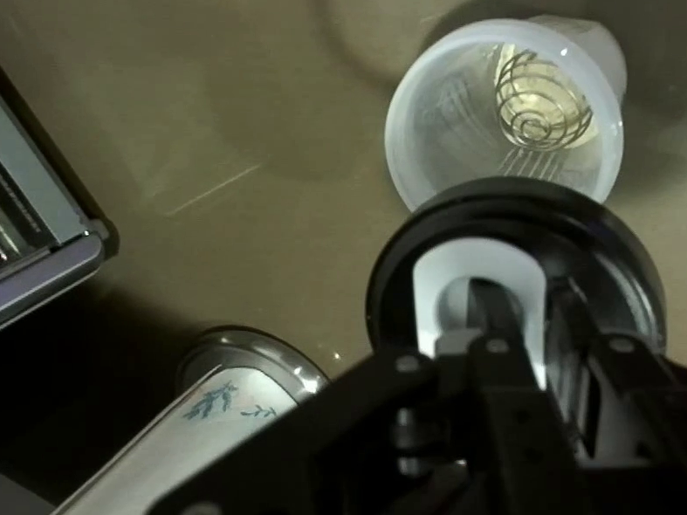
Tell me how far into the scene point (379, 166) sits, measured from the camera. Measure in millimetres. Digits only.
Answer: 419
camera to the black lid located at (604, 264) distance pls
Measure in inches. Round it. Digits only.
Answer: 6
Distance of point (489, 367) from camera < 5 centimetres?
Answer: no
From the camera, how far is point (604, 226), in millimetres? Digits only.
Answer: 163
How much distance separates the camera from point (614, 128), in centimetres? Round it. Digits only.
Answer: 22
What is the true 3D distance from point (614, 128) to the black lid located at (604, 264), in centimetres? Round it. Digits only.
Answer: 8
